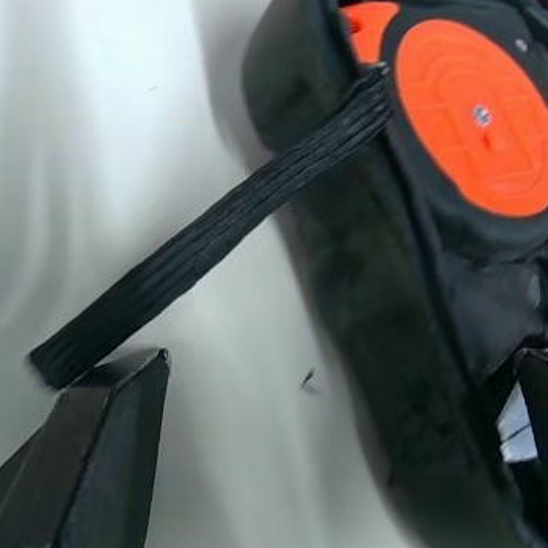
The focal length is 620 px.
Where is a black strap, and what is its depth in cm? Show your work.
Location: (217, 234)
Edges: (41, 377), (387, 90)
Size in pixels = √((387 − 41)² + (377 − 90)²) = 450 px
True size ≈ 7.2 cm
Distance = focal length × true size ÷ size in pixels = 620 × 7.2 ÷ 450 = 9.9 cm
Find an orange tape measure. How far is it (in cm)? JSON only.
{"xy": [484, 102], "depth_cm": 12.7}
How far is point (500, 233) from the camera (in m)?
0.114
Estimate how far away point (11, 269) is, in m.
0.097
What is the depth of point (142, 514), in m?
0.085
